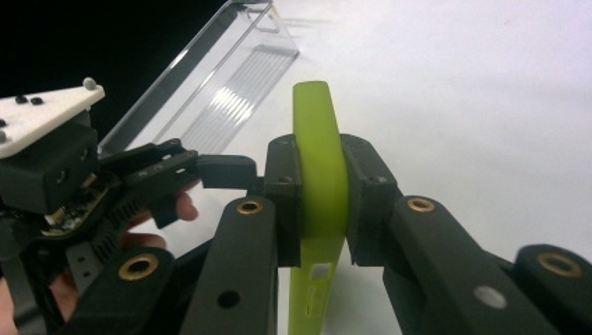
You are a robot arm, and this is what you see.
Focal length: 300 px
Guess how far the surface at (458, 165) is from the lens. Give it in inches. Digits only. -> 8.6
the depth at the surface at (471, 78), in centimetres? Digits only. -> 25.1
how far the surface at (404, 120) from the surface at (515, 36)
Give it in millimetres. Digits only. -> 113
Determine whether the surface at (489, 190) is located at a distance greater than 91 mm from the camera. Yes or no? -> Yes
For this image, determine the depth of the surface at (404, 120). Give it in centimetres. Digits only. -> 26.2
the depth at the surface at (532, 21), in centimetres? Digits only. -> 25.1
